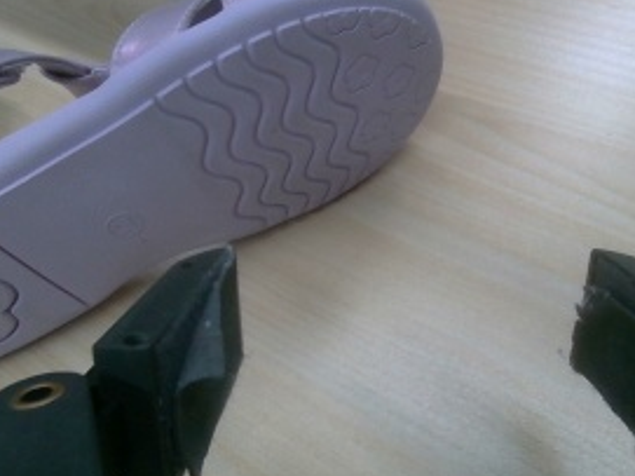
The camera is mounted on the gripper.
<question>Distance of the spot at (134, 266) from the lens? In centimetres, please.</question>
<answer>It's 14.6 cm away.</answer>
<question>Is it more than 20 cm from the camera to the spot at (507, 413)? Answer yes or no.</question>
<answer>no</answer>
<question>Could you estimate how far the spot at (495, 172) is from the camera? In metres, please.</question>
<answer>Close to 0.162 m.</answer>
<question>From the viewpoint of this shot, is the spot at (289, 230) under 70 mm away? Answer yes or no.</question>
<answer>no</answer>
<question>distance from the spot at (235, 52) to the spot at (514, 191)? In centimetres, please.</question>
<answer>Around 9.5 cm, point to point.</answer>
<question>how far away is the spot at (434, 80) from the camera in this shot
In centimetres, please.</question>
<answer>It's 15.2 cm away.</answer>
